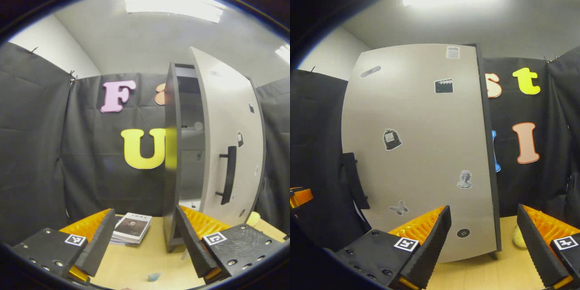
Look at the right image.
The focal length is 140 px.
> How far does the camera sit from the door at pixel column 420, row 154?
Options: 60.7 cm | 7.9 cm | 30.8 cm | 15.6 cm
30.8 cm
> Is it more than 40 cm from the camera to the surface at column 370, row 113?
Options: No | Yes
No
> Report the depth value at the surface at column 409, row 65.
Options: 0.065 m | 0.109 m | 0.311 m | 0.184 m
0.311 m
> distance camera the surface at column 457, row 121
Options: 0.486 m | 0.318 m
0.318 m
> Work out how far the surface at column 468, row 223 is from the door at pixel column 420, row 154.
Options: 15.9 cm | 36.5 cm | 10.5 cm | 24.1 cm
24.1 cm
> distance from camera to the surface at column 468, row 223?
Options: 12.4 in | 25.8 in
12.4 in
